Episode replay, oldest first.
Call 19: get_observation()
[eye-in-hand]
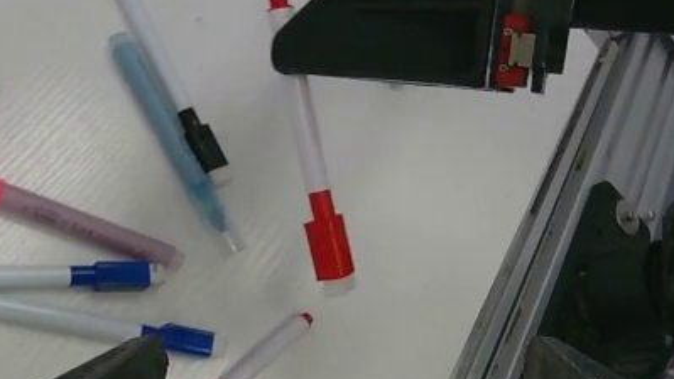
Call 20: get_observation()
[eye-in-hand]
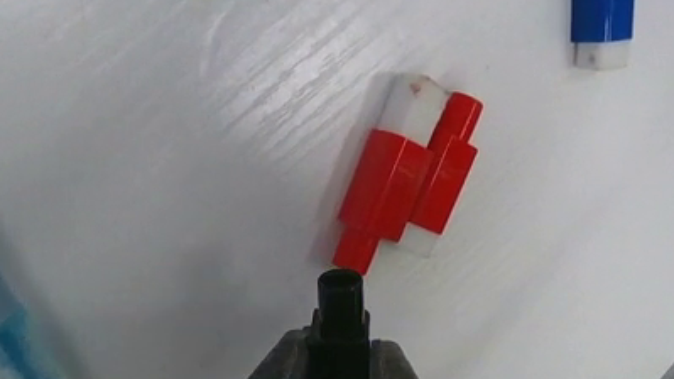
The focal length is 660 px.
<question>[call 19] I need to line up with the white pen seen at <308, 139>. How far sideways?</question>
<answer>Left by 1.7 cm.</answer>
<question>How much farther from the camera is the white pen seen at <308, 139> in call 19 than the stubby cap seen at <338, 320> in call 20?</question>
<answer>11.6 cm.</answer>
